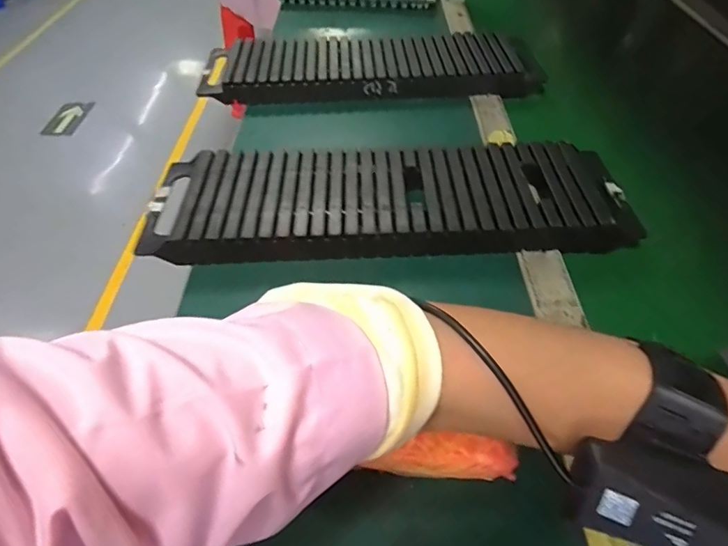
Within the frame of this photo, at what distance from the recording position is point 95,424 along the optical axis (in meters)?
0.129

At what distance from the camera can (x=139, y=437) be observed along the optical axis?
133 mm

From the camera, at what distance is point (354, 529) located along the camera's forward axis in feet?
0.928

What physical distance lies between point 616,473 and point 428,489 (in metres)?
0.147

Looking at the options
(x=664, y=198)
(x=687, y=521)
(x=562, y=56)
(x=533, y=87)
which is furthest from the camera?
(x=562, y=56)

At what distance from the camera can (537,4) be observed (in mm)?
1984

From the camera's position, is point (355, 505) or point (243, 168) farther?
point (243, 168)

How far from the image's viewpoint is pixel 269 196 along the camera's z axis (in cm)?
43.6

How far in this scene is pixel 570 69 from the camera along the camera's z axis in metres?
1.876

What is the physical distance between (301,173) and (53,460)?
37.3 centimetres

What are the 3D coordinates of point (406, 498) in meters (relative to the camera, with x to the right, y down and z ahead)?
(0.027, 0.140, 0.289)

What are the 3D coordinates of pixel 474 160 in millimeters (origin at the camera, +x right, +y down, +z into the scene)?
(115, -117, 475)

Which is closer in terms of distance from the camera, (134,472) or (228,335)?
(134,472)

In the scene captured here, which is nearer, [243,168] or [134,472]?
[134,472]

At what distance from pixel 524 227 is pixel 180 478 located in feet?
1.130

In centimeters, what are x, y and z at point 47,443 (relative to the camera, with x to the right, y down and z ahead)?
(-7.9, 4.3, 12.1)

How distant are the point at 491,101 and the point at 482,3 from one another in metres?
2.037

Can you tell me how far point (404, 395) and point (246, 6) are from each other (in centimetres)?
178.3

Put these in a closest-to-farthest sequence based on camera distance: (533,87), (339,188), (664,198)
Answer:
(339,188) → (533,87) → (664,198)

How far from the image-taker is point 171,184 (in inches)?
18.72

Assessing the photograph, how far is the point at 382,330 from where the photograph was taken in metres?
0.180

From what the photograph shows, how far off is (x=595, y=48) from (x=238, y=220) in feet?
6.256

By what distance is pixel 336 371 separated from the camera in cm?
16.3
